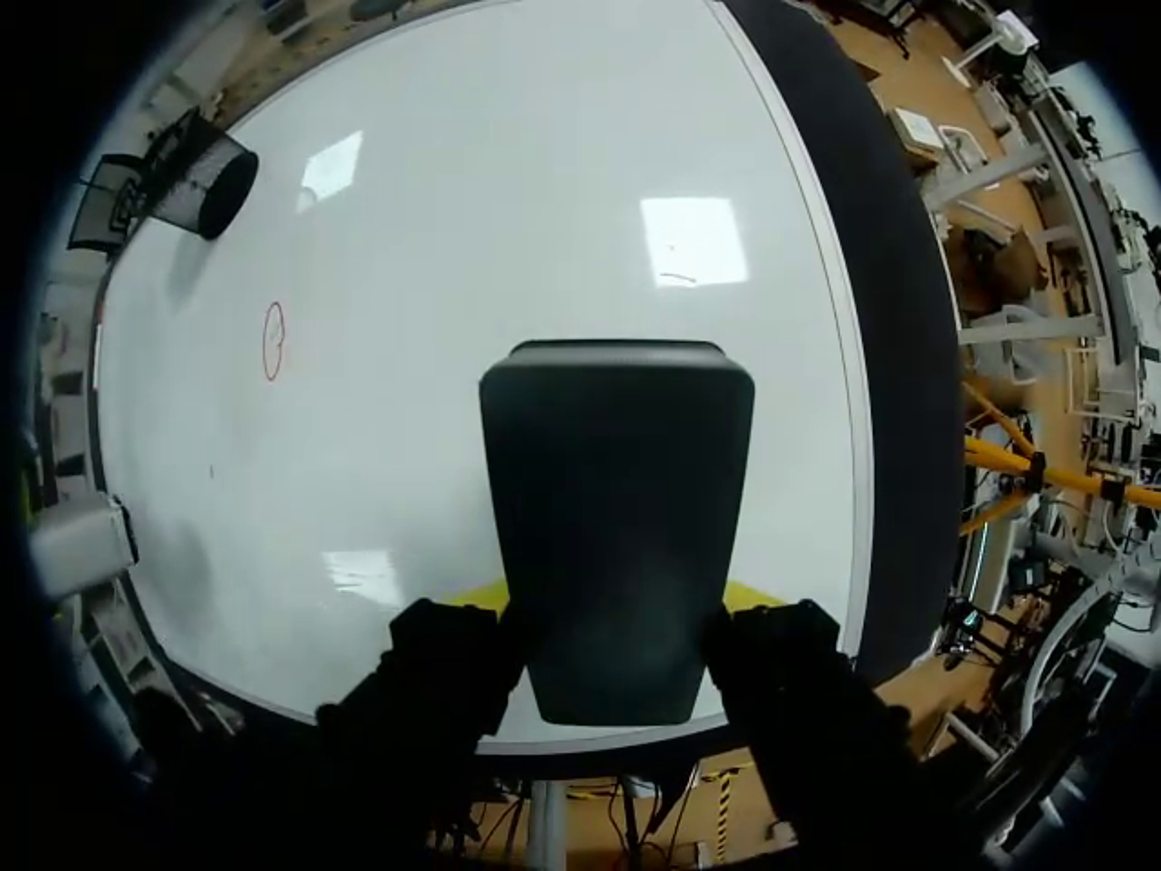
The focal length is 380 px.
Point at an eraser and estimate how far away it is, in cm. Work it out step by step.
Position in the image: (617, 527)
Edge pixels: (497, 533), (735, 533)
Size in pixels = 735 - 497 = 238 px
True size ~ 4.9 cm
Depth = focal length * true size / size in pixels = 380 * 4.9 / 238 = 7.8 cm
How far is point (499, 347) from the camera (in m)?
0.17
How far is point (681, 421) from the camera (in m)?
0.07
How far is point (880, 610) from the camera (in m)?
0.21
